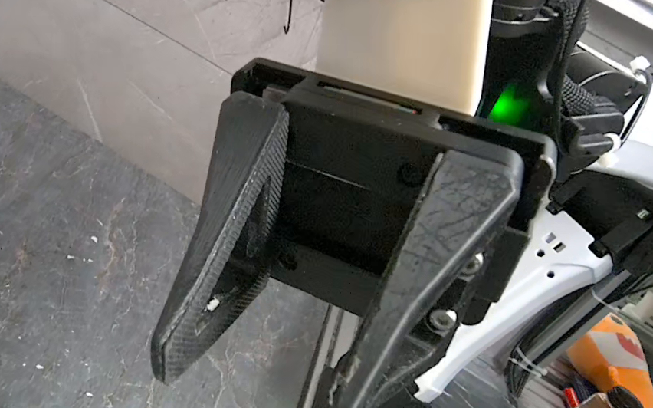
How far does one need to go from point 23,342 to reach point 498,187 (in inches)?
19.83

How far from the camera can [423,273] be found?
12.7cm

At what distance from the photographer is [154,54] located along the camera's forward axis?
2.533ft

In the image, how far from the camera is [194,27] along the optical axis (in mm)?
743

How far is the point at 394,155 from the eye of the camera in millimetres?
156

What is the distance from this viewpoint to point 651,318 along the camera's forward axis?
49.46 inches

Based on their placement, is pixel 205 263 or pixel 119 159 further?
pixel 119 159

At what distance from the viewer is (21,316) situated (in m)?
0.493

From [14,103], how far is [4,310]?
394 millimetres

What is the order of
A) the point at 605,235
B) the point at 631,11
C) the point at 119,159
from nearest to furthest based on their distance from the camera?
the point at 605,235 → the point at 631,11 → the point at 119,159

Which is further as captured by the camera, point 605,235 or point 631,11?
point 631,11

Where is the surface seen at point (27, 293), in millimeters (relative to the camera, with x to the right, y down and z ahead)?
(-333, 93, 517)

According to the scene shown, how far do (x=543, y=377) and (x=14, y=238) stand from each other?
835mm

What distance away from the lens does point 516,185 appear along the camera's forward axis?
145mm

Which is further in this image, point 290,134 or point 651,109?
point 651,109

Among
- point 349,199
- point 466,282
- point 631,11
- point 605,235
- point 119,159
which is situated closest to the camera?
point 466,282

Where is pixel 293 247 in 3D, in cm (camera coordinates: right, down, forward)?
(-1.3, 1.4, 18.2)

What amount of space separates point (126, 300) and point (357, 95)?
0.507 metres

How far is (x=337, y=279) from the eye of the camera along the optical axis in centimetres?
18.3

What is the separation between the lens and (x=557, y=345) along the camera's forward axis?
82.1 centimetres

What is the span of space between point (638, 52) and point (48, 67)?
2.709 feet

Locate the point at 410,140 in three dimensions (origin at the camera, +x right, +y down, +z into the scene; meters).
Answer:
(0.022, -0.016, 0.153)

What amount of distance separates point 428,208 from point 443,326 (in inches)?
1.55
